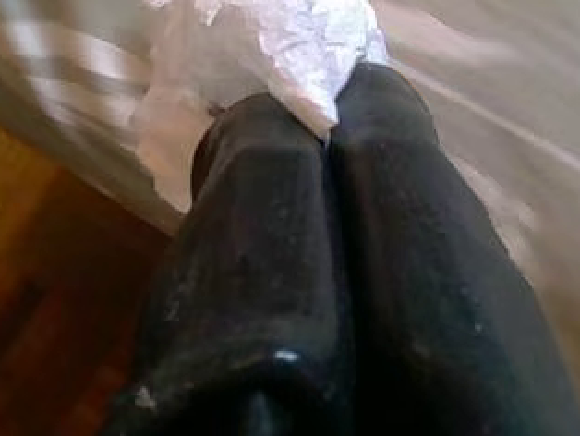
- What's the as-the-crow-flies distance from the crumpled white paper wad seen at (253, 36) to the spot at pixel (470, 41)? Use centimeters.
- Straight line: 19.0 cm.
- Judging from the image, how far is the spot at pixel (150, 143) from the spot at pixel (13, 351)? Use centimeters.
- Approximately 64.0 cm.
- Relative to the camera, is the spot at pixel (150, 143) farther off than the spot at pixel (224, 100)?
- Yes
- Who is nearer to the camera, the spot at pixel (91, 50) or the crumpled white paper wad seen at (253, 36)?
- The crumpled white paper wad seen at (253, 36) is closer to the camera.
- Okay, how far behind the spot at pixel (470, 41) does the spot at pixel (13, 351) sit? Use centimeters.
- Depth difference is 43.9 cm.
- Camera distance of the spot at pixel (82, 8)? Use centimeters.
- I'd estimate 25.6 cm.
